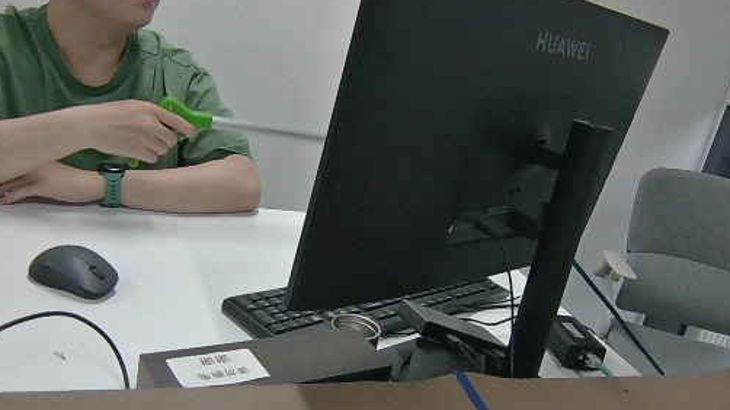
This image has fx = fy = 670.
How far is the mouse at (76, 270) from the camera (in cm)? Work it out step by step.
Actual size ≈ 9.8 cm
Endpoints: (35, 256), (115, 283)
Apparent size = sqrt((115 - 35)^2 + (283 - 256)^2) = 84 px
Depth = focal length * actual size / apparent size = 670 * 9.8 / 84 = 78.2 cm
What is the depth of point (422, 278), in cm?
68.4
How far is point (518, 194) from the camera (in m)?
0.730
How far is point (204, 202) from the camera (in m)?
1.098
